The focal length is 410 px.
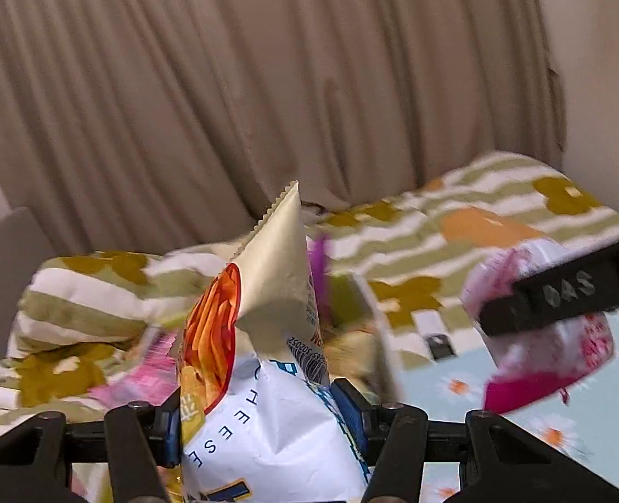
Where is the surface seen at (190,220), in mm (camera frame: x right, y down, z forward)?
(-454, -123, 1533)

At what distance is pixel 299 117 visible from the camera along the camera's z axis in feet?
4.346

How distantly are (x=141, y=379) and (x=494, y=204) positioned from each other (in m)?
1.137

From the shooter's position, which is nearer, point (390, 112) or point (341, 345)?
point (341, 345)

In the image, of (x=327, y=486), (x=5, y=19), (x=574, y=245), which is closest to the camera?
(x=327, y=486)

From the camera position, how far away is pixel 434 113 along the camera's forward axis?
4.576 feet

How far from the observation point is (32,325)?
79.3 centimetres

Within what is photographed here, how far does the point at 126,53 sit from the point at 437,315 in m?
1.262

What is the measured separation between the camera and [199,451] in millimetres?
103

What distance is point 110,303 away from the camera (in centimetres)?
86.9

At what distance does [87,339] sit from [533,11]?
5.947 feet

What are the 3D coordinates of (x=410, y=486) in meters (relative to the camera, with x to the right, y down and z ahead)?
(0.020, 0.042, 0.065)

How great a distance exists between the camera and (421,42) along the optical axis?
127.4 centimetres

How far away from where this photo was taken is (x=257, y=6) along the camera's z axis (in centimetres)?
115.3

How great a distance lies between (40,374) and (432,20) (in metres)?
1.614

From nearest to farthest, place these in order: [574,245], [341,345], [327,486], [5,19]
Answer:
[327,486]
[341,345]
[574,245]
[5,19]

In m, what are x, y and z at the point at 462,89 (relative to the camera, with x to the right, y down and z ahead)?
(0.570, -0.602, 1.355)

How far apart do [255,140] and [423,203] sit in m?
0.562

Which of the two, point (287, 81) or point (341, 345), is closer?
point (341, 345)

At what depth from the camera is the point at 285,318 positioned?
129 millimetres

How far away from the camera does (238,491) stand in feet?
0.319

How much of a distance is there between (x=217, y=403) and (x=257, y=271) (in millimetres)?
42

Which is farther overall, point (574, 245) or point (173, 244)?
point (173, 244)
